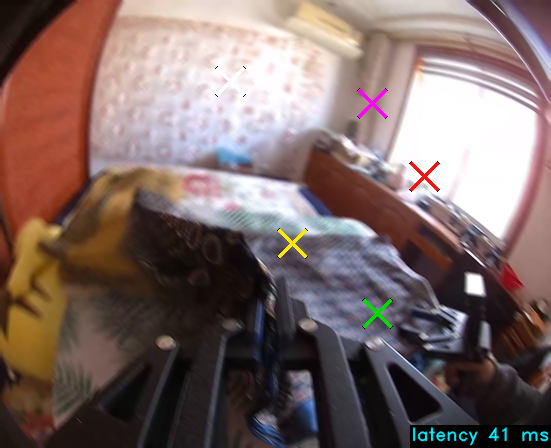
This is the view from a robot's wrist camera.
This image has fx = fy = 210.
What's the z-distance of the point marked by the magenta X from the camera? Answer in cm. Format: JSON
{"result_cm": 176}
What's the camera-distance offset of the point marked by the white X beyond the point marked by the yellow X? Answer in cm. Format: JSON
{"result_cm": 120}
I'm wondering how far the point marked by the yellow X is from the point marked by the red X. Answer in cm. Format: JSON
{"result_cm": 182}
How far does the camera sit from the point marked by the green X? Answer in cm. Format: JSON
{"result_cm": 30}
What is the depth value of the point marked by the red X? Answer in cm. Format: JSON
{"result_cm": 149}
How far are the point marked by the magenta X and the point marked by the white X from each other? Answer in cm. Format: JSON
{"result_cm": 145}
